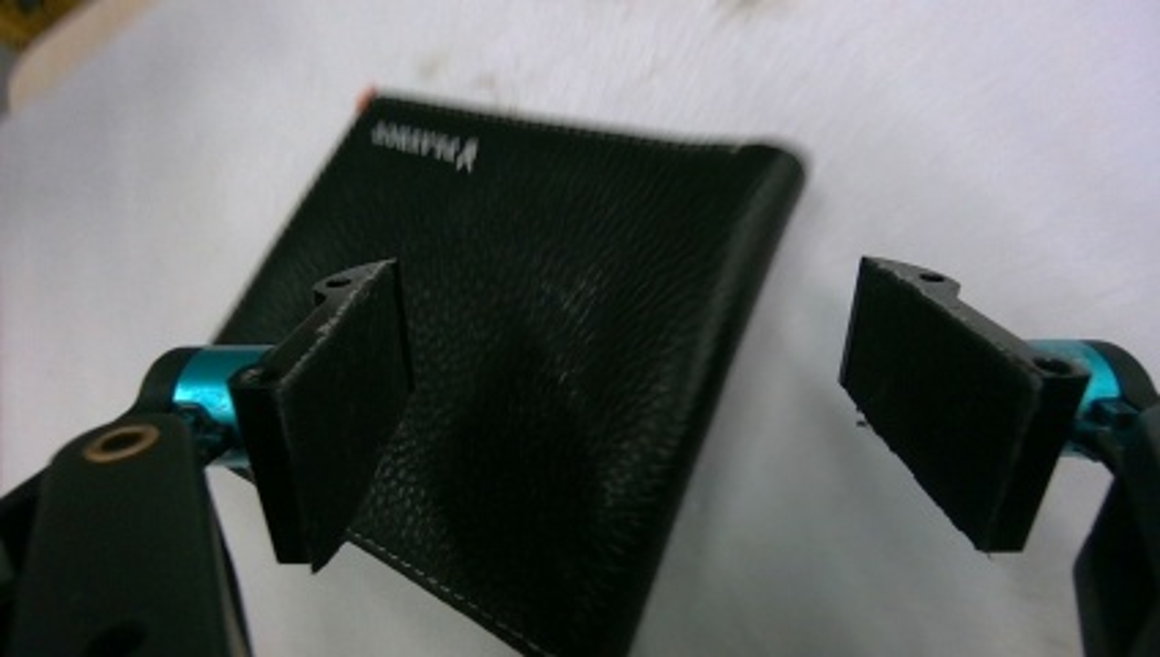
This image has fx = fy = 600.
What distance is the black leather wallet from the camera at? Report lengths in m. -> 0.110
